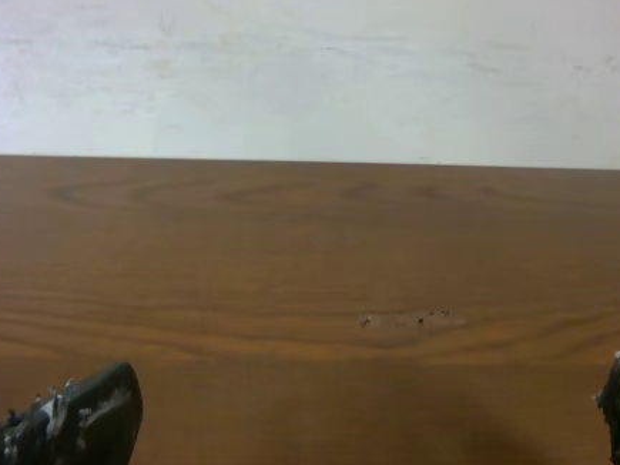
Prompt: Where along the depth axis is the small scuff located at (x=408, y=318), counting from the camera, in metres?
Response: Around 0.351 metres

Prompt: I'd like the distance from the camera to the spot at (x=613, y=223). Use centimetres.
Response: Around 46.2 centimetres

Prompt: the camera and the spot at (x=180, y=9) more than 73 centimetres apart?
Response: Nope

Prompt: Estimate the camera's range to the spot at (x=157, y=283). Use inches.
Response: Around 15.9 inches

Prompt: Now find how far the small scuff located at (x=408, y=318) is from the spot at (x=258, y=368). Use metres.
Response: Around 0.118 metres

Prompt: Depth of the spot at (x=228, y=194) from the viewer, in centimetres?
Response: Around 53.9 centimetres

